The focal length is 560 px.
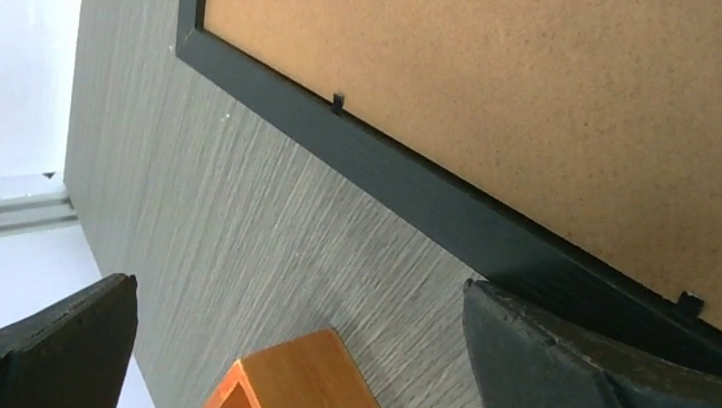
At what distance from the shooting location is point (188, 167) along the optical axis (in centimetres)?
32.5

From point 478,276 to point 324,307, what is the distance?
86 millimetres

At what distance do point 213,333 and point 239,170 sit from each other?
11.4 centimetres

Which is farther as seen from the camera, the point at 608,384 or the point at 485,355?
the point at 485,355

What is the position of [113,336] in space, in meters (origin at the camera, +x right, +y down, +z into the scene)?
(-0.058, 0.031, 0.126)

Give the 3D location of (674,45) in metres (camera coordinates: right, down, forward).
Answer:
(0.063, -0.032, 0.119)

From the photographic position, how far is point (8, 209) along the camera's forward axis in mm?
565

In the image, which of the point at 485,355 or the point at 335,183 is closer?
the point at 485,355

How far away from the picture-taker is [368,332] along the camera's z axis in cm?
22.4

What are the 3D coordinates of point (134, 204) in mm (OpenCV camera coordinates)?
(-171, 0, 407)

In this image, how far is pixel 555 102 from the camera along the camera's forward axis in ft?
0.46

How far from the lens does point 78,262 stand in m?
0.58

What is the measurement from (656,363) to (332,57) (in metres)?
0.15

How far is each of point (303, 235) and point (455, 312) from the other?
0.09 m

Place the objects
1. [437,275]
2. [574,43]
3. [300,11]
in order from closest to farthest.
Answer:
1. [574,43]
2. [437,275]
3. [300,11]

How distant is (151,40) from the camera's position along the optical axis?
33.8cm

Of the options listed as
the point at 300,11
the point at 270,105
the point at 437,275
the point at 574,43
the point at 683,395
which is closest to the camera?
the point at 683,395

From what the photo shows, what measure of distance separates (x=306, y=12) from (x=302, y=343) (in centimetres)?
13.1

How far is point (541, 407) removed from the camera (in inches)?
4.16

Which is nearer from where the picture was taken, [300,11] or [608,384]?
[608,384]

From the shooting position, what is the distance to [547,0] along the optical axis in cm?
13.9

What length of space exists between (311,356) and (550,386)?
0.14m

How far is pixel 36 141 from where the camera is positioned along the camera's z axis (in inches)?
21.38
